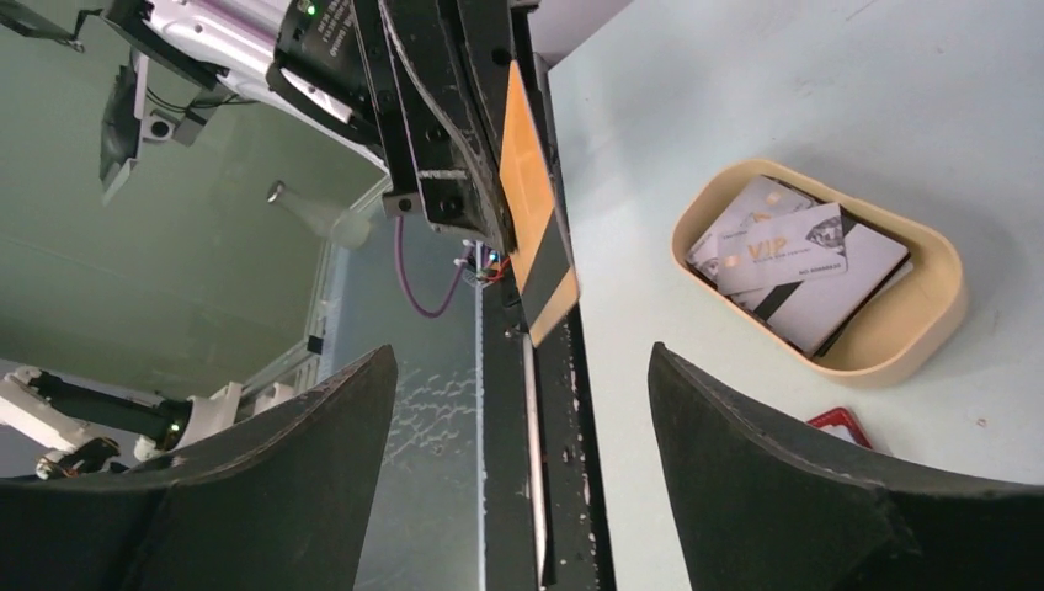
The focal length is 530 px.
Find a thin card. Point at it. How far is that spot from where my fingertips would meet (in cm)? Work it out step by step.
Where the fingertips would meet: at (520, 356), depth ≈ 14.9 cm
Thin card: at (788, 251), depth ≈ 36.6 cm
Forward = object depth - fingertip depth = 36.6 - 14.9 = 21.7 cm
Right of the fingertips ≈ 18.3 cm
Down from the fingertips ≈ -4.7 cm
Total distance = √(forward² + right² + down²) = √(21.7² + 18.3² + (-4.7)²) = 28.8 cm
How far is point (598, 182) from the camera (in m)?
0.572
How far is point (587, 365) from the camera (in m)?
0.487
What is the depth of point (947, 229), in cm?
32.9
